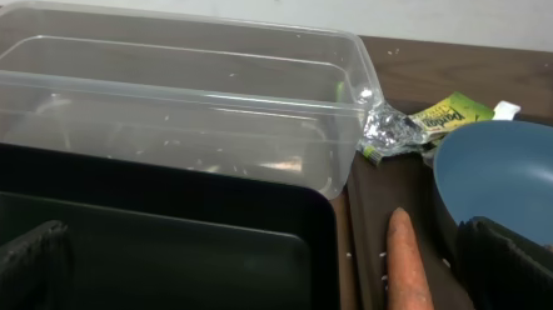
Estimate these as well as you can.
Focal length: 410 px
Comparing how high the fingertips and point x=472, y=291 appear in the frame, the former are higher.
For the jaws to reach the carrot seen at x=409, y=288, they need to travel 8.5 centimeters right, 13.5 centimeters down and 9.5 centimeters forward.
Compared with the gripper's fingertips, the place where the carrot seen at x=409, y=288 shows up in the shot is lower.
